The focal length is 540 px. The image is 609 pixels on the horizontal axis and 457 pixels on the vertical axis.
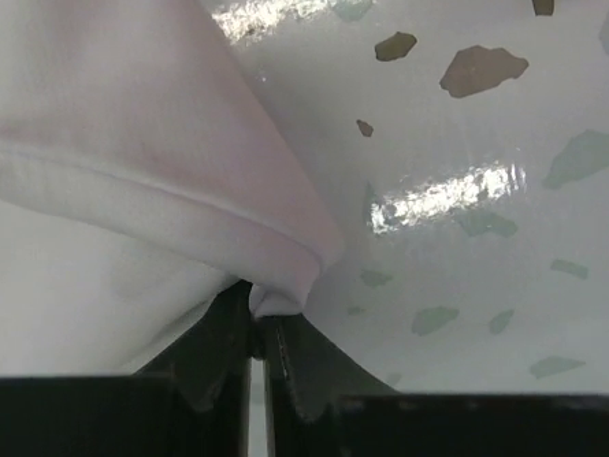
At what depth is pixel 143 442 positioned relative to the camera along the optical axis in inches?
1.28

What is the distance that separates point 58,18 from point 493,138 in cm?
11.3

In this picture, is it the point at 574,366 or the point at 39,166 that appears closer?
the point at 39,166

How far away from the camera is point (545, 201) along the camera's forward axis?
0.486 ft

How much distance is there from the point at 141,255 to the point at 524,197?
0.103m

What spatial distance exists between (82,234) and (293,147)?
0.061m

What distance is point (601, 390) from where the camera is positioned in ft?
0.538

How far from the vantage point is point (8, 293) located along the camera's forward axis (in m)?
0.147

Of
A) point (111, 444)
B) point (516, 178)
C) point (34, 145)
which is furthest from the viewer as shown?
point (516, 178)

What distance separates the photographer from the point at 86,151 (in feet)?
0.409

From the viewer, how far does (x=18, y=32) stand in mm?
124

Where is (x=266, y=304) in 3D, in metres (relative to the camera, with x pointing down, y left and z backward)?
(0.017, 0.009, -0.120)

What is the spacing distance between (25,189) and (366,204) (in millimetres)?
88

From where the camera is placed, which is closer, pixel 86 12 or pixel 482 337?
pixel 86 12

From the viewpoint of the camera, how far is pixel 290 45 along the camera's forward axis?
0.137 meters

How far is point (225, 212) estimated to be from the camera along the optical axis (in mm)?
129

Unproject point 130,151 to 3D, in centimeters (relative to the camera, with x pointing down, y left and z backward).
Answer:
(-1.8, 4.2, -12.6)

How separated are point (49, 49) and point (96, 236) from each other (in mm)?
48

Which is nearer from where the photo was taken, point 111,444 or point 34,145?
point 111,444

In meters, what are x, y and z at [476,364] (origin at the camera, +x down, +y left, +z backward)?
(0.040, -0.050, -0.162)

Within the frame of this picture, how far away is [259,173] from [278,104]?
0.067ft

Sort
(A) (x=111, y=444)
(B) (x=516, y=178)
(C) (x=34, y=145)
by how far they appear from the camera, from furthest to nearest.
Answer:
(B) (x=516, y=178) → (C) (x=34, y=145) → (A) (x=111, y=444)

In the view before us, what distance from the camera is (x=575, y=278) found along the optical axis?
0.154m
